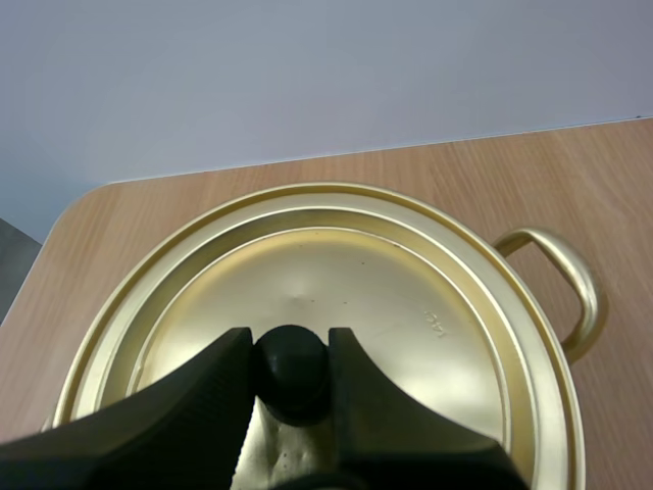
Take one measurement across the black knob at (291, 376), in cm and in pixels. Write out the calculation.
Real size ~ 2.8 cm
Opposite edges: (290, 324), (293, 424)
Apparent size = sqrt((293 - 290)**2 + (424 - 324)**2) = 100 px
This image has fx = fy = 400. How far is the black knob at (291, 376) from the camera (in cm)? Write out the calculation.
Depth = focal length * real size / apparent size = 400 * 2.8 / 100 = 11.2 cm
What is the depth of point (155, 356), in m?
0.155
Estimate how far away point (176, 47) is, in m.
0.250
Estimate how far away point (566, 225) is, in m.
0.250
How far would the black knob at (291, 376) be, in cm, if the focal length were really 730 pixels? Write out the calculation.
Depth = focal length * real size / apparent size = 730 * 2.8 / 100 = 20.4 cm
